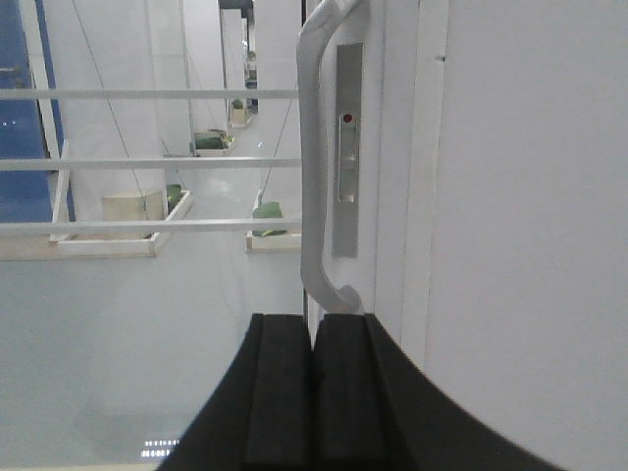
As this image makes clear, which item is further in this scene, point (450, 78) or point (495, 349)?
point (495, 349)

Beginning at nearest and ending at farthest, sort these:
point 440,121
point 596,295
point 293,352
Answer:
point 293,352 → point 440,121 → point 596,295

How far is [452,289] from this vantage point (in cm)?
53.5

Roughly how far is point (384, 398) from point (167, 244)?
18.24 inches

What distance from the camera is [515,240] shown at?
524 millimetres

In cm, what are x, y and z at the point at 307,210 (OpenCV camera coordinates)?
(-0.6, -0.9, 45.3)

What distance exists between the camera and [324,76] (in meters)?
0.45

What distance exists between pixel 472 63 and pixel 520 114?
0.236 feet

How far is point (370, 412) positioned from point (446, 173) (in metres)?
0.43

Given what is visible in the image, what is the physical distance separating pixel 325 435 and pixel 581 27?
0.51 m

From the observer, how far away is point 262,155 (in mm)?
521

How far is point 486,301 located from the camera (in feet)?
1.78

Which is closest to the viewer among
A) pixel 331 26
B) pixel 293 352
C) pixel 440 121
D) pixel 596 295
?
pixel 293 352

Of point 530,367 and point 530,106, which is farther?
point 530,367

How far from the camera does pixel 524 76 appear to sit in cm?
47.2

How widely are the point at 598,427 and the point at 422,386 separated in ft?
2.14

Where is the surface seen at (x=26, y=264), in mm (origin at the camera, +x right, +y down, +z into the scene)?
(-304, 48, 519)

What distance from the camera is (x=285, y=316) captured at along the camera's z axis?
113mm

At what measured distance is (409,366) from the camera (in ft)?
0.32

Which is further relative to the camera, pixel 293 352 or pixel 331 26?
pixel 331 26

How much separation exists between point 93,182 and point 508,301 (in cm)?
47.6

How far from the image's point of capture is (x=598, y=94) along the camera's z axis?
482mm

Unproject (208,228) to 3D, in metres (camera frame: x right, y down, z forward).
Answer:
(-0.109, 0.009, 0.502)
